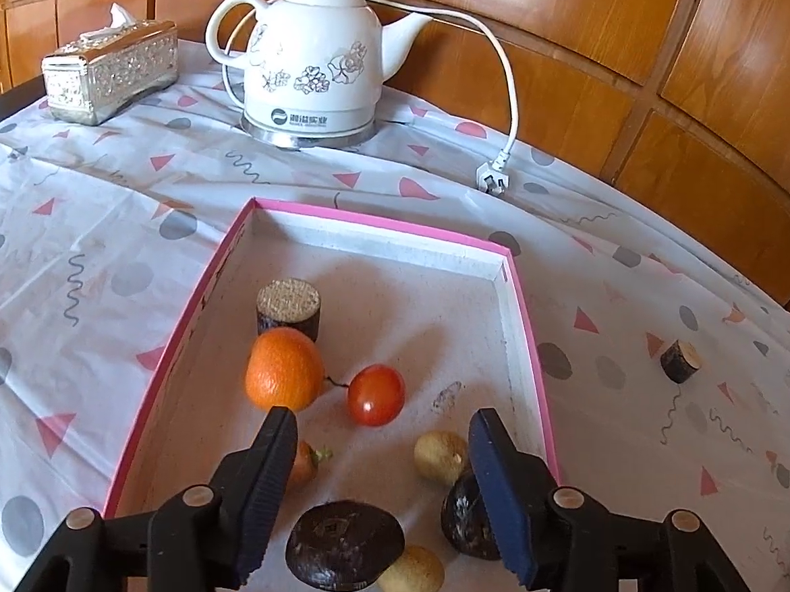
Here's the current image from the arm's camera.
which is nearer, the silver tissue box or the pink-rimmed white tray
pink-rimmed white tray
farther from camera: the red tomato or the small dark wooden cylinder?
small dark wooden cylinder
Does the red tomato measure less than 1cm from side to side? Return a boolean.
false
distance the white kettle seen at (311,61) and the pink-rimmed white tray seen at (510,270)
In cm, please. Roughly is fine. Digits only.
26
